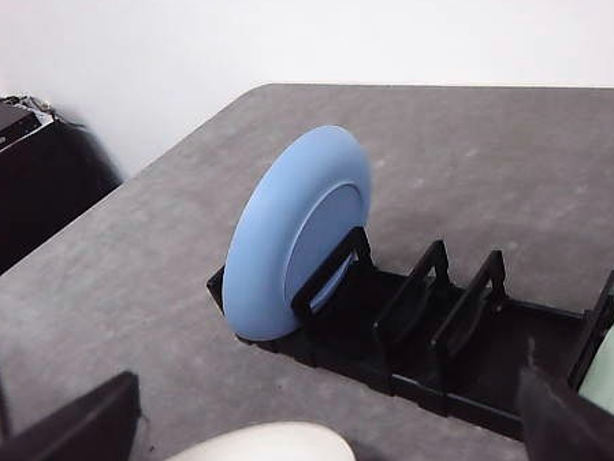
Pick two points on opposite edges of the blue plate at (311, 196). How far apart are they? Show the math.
Physical size ≈ 18.3 cm
Opposite edges: (231, 327), (353, 138)
Apparent size = √((353 − 231)² + (327 − 138)²) = 225 px
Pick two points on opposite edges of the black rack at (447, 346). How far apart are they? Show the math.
Physical size ≈ 22.6 cm
Opposite edges: (315, 273), (591, 362)
Apparent size = √((591 − 315)² + (362 − 273)²) = 290 px
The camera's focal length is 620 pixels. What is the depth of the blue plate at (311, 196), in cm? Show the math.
Depth = focal length × physical size ÷ apparent size = 620 × 18.3 ÷ 225 = 50.4 cm
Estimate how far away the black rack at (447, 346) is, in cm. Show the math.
Depth = focal length × physical size ÷ apparent size = 620 × 22.6 ÷ 290 = 48.3 cm
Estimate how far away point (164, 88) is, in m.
1.366
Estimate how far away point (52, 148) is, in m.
1.743
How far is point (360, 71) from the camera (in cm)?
97.4
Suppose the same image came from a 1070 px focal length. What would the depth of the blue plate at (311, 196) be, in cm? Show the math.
Depth = focal length × physical size ÷ apparent size = 1070 × 18.3 ÷ 225 = 87.0 cm
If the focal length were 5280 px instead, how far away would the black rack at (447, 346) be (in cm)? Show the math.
Depth = focal length × physical size ÷ apparent size = 5280 × 22.6 ÷ 290 = 411.5 cm
